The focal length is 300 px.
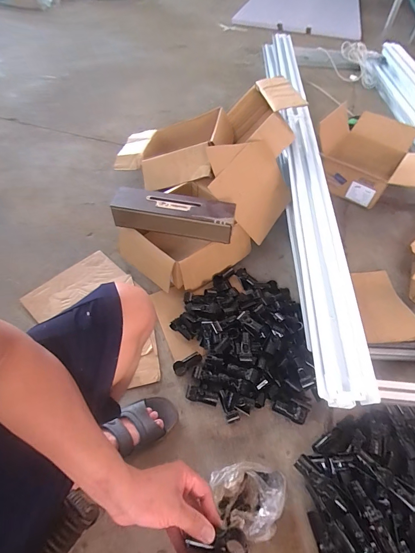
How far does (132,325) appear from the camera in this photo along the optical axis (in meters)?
0.46

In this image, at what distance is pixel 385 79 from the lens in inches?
82.72

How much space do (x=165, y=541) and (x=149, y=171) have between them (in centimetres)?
120.4

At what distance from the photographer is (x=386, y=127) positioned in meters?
1.42

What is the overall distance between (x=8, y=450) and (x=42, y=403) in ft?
0.38

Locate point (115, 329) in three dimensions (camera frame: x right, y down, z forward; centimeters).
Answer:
(-13.7, 7.8, 44.6)

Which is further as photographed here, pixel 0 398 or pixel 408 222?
pixel 408 222

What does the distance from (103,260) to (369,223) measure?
108.1 centimetres

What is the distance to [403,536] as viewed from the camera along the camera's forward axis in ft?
1.94

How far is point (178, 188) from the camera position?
1.14m

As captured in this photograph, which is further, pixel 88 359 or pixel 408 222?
pixel 408 222

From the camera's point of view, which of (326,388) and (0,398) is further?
(326,388)

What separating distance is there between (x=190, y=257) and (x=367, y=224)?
812mm

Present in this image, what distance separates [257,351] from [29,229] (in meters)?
1.04

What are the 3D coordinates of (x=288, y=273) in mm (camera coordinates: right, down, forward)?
(273, -10, 1015)

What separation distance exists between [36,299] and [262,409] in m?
0.79

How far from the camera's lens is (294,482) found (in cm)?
67.9

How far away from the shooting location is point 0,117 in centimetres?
208.2

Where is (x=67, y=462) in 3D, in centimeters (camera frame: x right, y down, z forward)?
(-17.5, 23.3, 37.8)

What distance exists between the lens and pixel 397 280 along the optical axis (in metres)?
1.10

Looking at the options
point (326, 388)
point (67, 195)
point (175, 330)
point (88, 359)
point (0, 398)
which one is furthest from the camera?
point (67, 195)

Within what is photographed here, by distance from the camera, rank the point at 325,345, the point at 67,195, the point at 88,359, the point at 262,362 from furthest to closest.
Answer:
the point at 67,195, the point at 262,362, the point at 325,345, the point at 88,359

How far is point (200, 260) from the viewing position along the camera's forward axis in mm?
945
